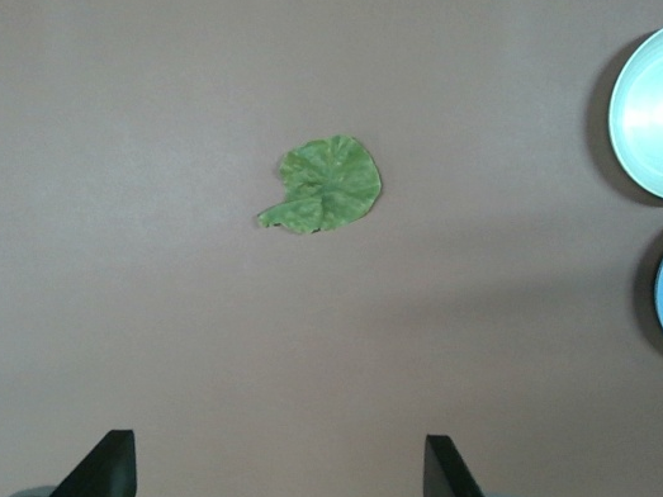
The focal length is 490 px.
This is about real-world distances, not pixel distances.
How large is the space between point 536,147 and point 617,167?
0.10 meters

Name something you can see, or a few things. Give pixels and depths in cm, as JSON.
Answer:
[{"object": "lettuce", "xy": [322, 185], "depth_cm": 57.3}]

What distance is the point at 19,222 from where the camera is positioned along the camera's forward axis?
57.7cm

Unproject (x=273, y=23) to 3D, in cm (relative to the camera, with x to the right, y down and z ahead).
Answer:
(-6.6, -25.4, 56.5)

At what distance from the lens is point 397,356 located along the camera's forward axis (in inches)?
23.36

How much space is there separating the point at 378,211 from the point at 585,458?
0.40 metres

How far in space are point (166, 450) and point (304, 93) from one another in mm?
469

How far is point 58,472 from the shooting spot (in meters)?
0.60

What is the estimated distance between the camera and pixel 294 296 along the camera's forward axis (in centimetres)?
58.7

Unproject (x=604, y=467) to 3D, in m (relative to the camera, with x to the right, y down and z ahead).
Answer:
(0.339, 0.272, 0.606)

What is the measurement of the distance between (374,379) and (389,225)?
0.618 ft

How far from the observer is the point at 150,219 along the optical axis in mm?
579

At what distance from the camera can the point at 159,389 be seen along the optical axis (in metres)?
0.59

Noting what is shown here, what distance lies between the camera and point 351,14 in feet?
1.85

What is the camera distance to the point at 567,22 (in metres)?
0.57

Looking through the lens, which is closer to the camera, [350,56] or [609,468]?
[350,56]

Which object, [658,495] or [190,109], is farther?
[658,495]
